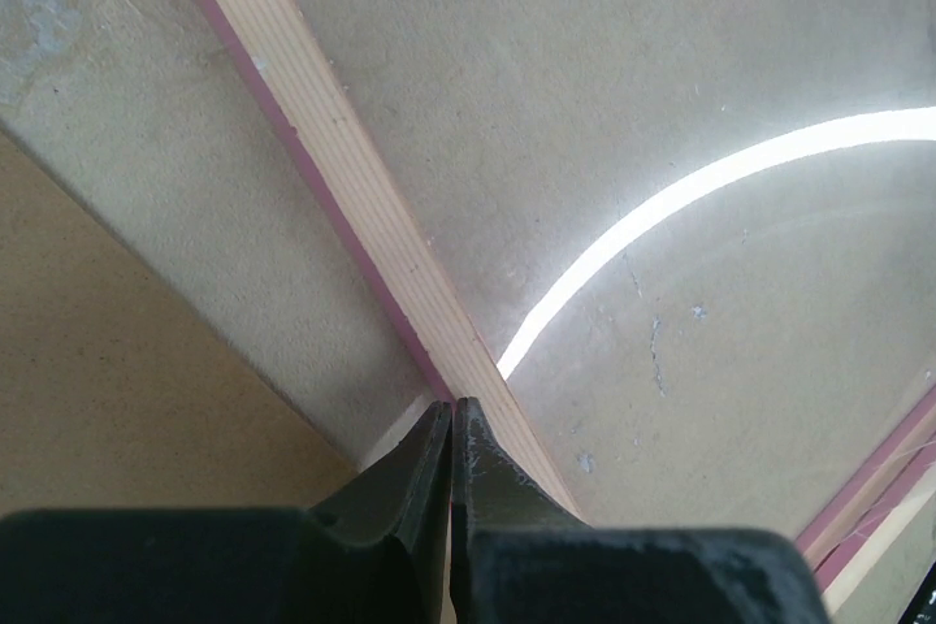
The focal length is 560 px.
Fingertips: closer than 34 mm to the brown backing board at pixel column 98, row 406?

No.

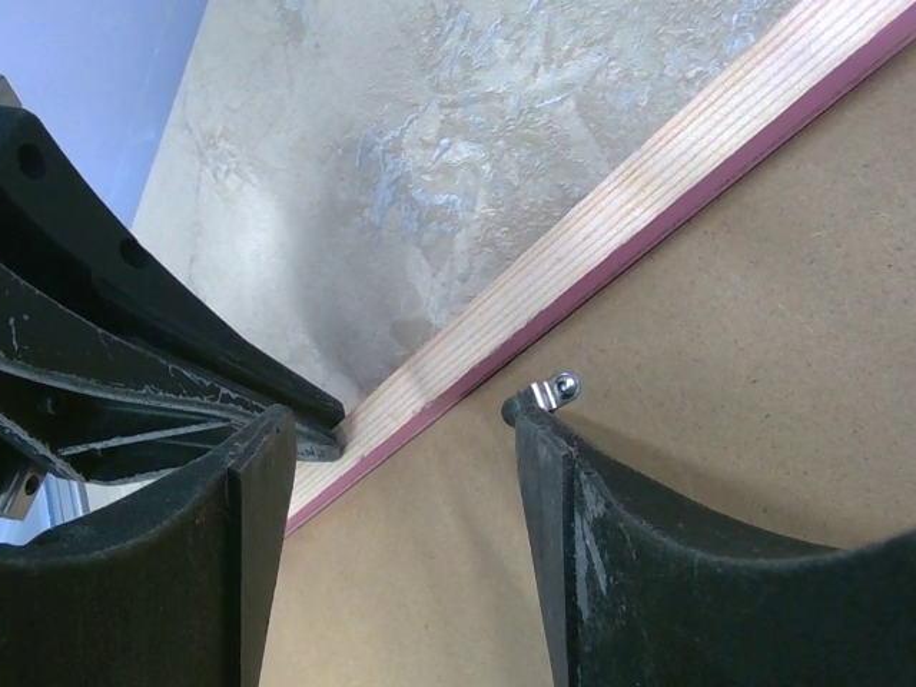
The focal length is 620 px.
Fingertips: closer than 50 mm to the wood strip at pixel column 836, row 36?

No.

